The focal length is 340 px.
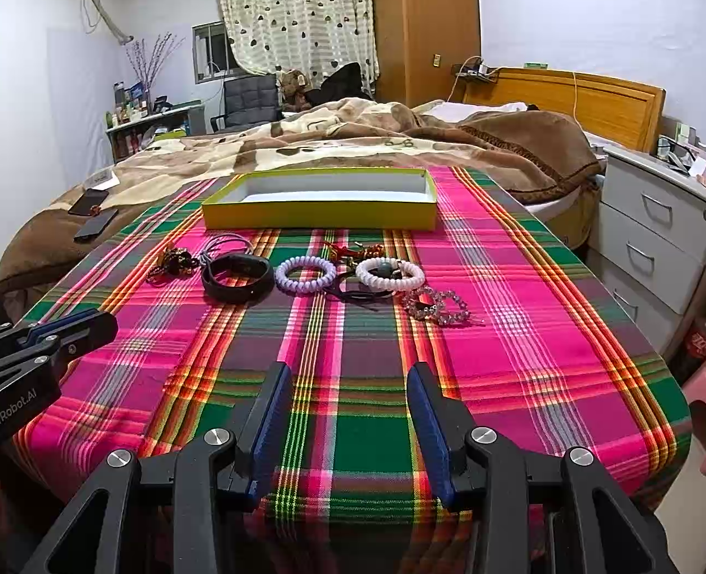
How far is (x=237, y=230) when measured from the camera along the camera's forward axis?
38.7 cm

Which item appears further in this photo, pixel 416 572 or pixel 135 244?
pixel 135 244

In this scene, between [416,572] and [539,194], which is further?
[539,194]

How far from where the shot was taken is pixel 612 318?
224 millimetres

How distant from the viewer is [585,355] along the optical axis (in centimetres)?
19.4

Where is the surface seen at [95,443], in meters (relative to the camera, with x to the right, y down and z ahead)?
(-0.153, 0.094, 0.141)

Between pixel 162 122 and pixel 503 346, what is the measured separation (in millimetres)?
2830

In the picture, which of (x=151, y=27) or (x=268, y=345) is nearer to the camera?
(x=268, y=345)

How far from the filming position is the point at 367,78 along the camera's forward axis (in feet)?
8.08

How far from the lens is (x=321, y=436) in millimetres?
160

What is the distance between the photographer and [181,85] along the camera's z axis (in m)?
2.23

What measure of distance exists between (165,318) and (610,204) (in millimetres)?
1031

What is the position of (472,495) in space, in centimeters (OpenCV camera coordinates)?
(2.8, 4.8, 6.4)

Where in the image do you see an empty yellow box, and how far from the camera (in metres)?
(319, 204), 0.361 metres

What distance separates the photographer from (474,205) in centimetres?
42.9

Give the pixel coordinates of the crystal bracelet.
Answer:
(437, 305)

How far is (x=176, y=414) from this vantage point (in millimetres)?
168

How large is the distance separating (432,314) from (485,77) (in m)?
2.04

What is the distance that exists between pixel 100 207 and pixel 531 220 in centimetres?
98.3
